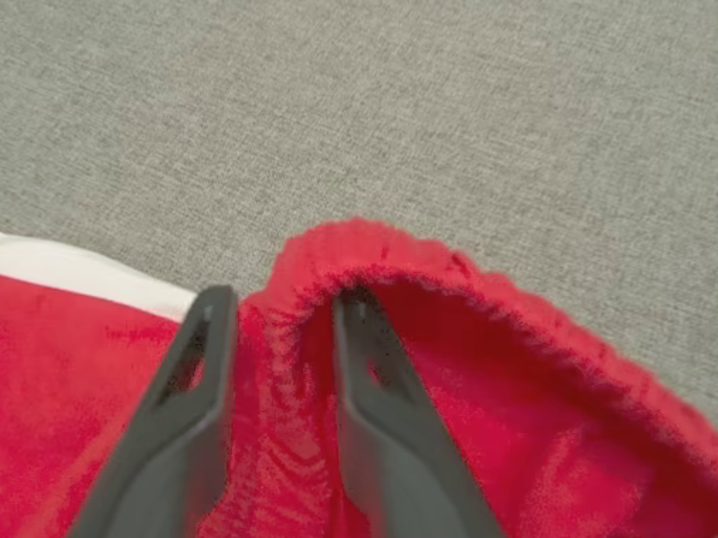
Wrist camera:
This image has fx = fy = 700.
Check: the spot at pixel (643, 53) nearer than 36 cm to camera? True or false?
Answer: true
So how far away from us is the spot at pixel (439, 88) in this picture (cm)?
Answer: roughly 22.1 cm
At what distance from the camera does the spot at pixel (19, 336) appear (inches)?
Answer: roughly 6.3 in
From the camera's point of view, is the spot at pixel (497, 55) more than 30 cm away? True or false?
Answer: false
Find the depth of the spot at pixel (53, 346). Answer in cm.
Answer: roughly 15.8 cm
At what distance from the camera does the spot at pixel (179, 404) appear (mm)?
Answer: roughly 79 mm
